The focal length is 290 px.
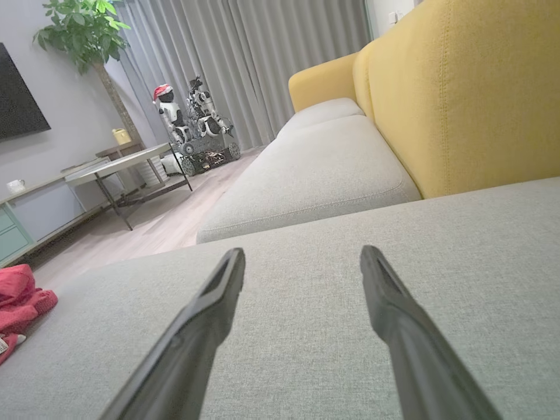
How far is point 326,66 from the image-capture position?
8.866ft

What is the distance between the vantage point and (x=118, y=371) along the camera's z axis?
0.947 feet

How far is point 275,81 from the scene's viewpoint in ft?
11.894

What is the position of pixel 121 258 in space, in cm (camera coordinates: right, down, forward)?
(-93.0, 28.5, 171.8)

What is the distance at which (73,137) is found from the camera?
2911 mm

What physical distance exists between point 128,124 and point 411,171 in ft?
11.207

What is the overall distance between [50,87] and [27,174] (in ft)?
3.075

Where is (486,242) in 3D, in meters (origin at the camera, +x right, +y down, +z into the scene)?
(0.217, 0.033, 0.285)

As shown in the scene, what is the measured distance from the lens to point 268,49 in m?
3.496

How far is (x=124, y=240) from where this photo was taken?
1.998 metres

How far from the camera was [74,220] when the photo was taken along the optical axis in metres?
2.388

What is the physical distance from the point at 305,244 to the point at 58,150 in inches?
124.25

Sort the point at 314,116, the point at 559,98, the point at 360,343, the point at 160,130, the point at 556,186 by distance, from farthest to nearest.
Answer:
the point at 160,130, the point at 314,116, the point at 559,98, the point at 556,186, the point at 360,343

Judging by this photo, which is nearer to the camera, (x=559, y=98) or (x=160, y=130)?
(x=559, y=98)

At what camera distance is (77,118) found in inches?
117.99

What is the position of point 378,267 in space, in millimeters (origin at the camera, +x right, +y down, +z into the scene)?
(33, 19, 92)

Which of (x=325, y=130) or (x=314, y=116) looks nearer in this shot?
(x=325, y=130)

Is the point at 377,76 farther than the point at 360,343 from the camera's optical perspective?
Yes

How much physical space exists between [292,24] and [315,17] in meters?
0.266

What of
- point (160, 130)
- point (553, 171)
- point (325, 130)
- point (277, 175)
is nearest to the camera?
point (553, 171)

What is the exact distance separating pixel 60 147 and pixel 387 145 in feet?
9.842

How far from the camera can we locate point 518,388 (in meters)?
0.158

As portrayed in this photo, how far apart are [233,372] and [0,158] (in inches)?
115.67
